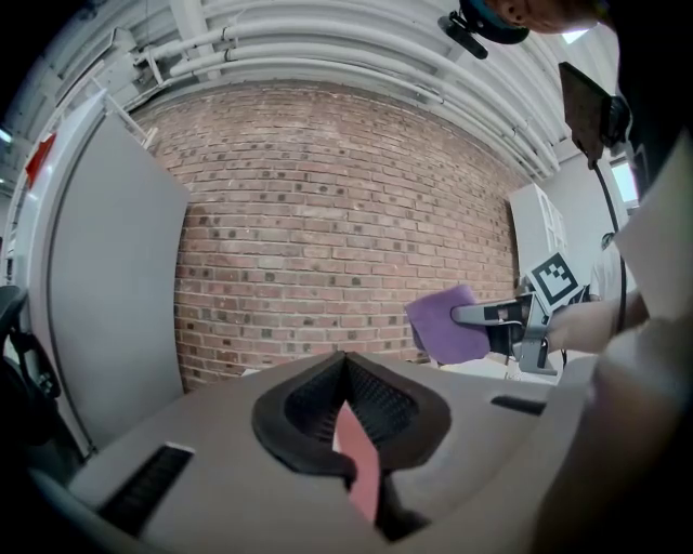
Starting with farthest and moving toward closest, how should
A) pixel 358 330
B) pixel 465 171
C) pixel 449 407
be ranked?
pixel 465 171
pixel 358 330
pixel 449 407

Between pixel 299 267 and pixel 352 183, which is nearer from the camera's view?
pixel 299 267

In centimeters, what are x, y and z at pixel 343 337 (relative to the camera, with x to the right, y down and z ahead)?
(0.0, 26.9, 67.6)

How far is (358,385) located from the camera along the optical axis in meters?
0.09

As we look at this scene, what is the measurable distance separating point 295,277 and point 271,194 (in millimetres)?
386

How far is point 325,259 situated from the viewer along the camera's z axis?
678 mm

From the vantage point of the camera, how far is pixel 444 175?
2.793ft

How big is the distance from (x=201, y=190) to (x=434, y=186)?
1236mm

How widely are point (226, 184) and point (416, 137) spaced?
1.14 meters

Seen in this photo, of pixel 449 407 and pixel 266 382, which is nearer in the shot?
pixel 449 407

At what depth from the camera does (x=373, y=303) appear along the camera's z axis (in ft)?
2.33

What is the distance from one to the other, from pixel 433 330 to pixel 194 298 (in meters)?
0.85

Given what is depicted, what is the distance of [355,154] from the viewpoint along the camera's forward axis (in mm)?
733

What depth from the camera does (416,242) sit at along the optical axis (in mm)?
772

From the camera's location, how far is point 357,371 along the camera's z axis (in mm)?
89

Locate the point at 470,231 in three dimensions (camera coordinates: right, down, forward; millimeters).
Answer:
(802, -278, 866)

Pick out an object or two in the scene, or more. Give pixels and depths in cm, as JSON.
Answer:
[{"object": "cloth", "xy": [446, 325], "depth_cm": 23.9}]

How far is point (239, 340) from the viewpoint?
23.16 inches
